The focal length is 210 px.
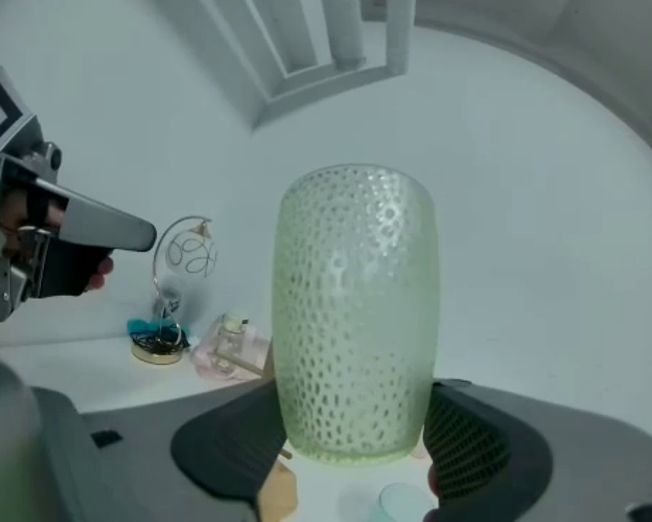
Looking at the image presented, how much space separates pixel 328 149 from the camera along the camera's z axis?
701 millimetres

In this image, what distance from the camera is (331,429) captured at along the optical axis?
0.061 m

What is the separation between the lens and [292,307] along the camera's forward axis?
7.1cm

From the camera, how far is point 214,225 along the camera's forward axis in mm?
756

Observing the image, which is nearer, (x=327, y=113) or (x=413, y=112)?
(x=413, y=112)

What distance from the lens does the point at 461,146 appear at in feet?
1.964

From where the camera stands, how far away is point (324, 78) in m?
0.776

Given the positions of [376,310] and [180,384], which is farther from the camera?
[180,384]

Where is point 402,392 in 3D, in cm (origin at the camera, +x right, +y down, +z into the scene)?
(2.5, 4.4, 6.1)

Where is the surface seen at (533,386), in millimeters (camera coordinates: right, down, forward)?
(648, 399, 422)

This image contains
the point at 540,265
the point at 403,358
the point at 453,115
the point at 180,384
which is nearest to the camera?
the point at 403,358

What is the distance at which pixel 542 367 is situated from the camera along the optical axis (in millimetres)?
426

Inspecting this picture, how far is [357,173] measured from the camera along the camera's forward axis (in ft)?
0.243

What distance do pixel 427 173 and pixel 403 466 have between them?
0.802m

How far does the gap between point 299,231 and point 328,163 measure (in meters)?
0.694

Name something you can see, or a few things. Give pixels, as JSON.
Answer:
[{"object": "pale blue cup", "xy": [393, 518]}]

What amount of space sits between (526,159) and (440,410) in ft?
3.059

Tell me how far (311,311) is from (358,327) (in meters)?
0.016
